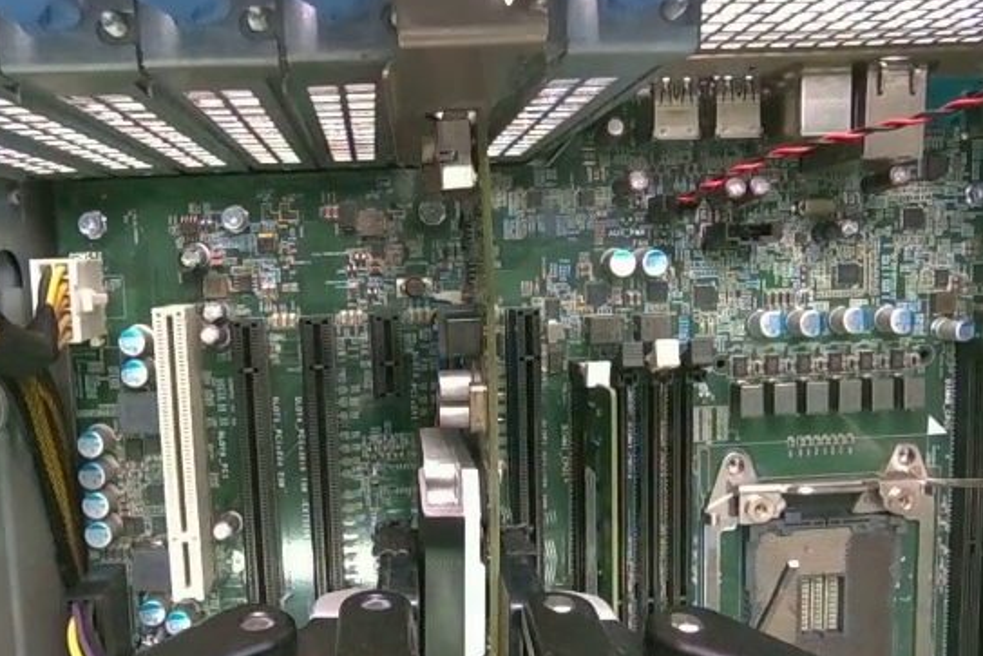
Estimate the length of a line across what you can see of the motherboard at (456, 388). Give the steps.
Actual span ≈ 27.6 cm
Opposite edges: (74, 372), (954, 411)
Span in the image = √((954 - 74)² + (411 - 372)²) = 881 px
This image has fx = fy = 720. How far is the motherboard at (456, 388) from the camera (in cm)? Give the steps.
Depth = focal length · actual span / span in the image = 720 · 27.6 / 881 = 22.6 cm
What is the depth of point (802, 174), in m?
0.217
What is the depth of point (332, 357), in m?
0.216
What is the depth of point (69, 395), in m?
0.213
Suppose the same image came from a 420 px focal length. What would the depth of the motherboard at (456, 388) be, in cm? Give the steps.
Depth = focal length · actual span / span in the image = 420 · 27.6 / 881 = 13.2 cm
